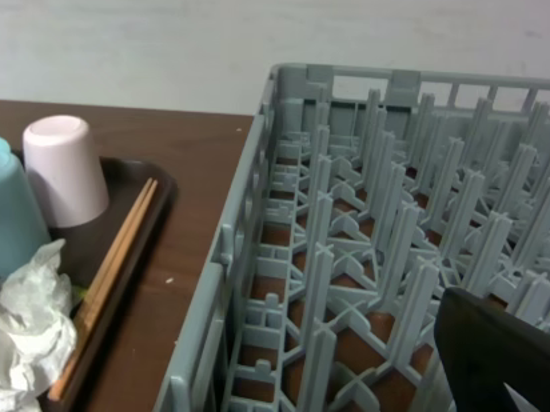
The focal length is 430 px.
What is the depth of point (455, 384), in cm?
9.1
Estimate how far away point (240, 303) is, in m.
0.262
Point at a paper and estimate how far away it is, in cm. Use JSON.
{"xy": [31, 299], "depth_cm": 27.5}
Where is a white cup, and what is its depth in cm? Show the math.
Pixel: (62, 158)
Edges: (48, 118), (80, 222)
Apparent size = sqrt((80 - 48)^2 + (222 - 118)^2) = 109 px
Physical size: about 9.7 cm
Distance = focal length * physical size / apparent size = 430 * 9.7 / 109 = 38.3 cm
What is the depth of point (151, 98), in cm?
63.6
